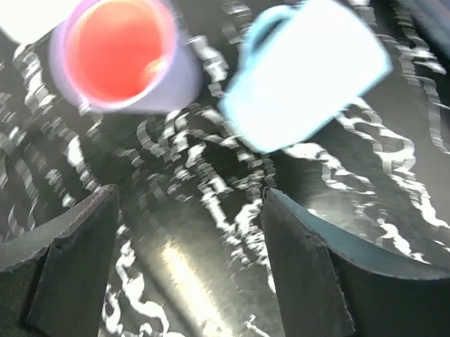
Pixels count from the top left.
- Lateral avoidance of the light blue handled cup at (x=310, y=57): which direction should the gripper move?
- Left.
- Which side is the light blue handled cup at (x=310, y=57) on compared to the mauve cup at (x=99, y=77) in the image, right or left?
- Right.
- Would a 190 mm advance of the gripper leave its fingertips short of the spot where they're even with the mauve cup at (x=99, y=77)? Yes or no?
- No.
